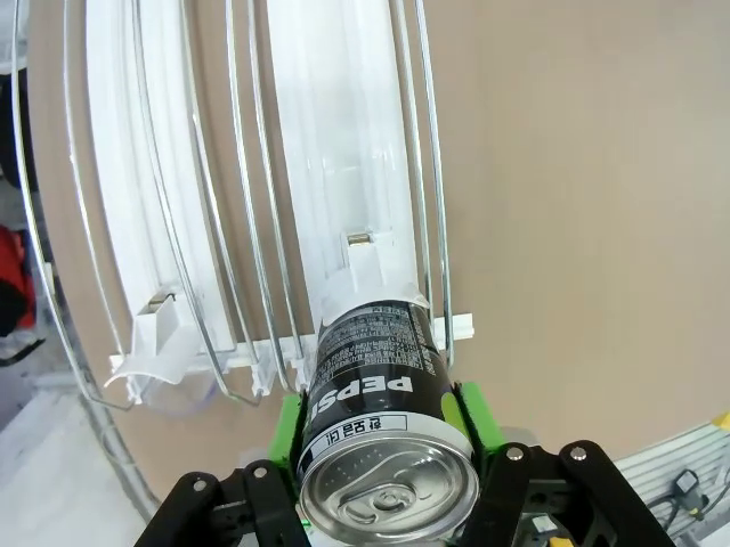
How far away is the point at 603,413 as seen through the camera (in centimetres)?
29.9

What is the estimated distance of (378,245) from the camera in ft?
0.749

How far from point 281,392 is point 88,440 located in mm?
1535

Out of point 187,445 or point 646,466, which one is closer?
point 187,445

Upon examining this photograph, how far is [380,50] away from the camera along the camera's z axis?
0.635 ft

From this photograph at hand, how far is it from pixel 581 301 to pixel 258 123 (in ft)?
0.769

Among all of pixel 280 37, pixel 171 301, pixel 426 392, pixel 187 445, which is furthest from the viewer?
pixel 187 445

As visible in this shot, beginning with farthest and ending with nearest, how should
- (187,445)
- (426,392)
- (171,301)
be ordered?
(187,445) → (171,301) → (426,392)

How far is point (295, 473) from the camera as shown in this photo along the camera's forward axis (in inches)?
4.32

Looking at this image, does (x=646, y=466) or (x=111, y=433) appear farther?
(x=111, y=433)

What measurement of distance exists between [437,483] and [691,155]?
291 mm

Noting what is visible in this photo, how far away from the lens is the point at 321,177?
0.215m

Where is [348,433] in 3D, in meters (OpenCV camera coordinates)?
(-0.007, 0.037, 0.105)

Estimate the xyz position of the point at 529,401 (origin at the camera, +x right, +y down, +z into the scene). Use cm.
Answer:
(11.7, 8.0, 28.6)

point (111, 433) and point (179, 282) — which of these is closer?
point (179, 282)

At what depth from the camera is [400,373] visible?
4.96 inches

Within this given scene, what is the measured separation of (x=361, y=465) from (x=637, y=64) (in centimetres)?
28.4

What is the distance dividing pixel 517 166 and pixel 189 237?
19.6 cm

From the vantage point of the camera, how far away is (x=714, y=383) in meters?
0.306

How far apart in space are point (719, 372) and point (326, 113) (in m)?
0.418

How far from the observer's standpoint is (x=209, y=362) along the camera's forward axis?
0.809 ft

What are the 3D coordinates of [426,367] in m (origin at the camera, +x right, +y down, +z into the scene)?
(0.017, 0.024, 0.134)

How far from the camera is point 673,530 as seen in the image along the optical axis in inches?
24.28
